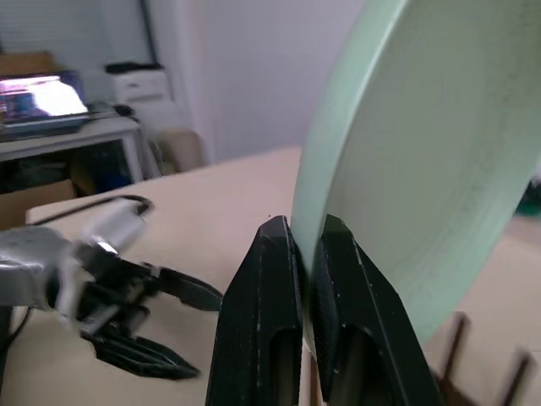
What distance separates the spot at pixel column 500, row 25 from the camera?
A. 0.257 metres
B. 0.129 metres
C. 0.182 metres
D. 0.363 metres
B
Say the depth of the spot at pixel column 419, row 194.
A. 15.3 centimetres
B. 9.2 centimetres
A
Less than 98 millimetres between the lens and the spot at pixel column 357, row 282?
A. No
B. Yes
B
